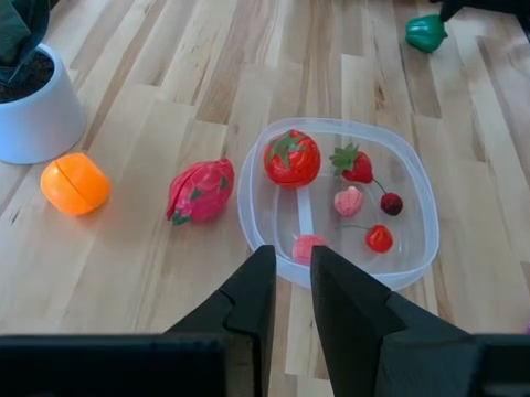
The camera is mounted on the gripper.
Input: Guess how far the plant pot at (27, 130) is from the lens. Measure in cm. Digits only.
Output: 32.8
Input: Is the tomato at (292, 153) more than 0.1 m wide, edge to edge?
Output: no
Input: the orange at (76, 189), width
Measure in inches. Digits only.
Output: 2.1
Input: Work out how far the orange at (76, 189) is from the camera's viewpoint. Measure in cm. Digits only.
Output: 30.0
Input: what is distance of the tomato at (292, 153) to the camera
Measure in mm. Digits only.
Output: 330
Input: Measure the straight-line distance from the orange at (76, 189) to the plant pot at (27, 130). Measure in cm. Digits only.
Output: 8.7
